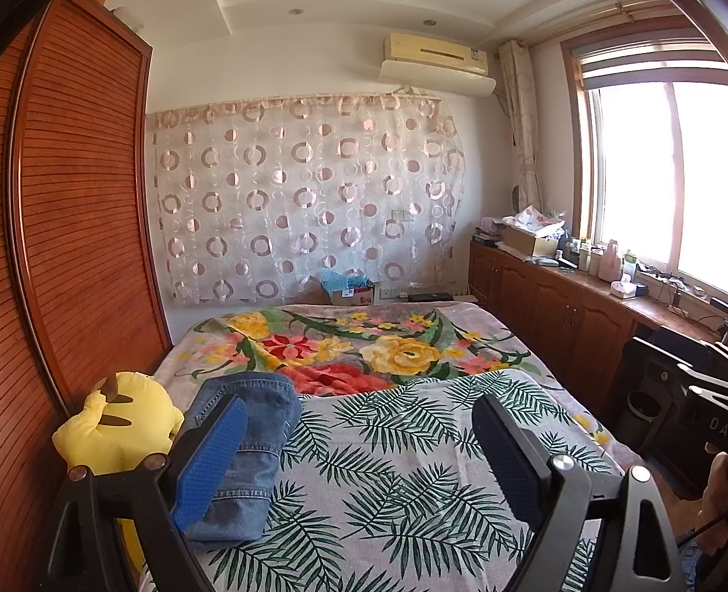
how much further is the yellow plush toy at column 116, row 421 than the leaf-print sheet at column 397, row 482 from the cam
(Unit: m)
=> 0.10m
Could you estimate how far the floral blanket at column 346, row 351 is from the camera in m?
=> 1.17m
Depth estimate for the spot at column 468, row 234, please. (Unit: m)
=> 2.23m
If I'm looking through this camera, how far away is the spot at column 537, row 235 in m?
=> 1.62m
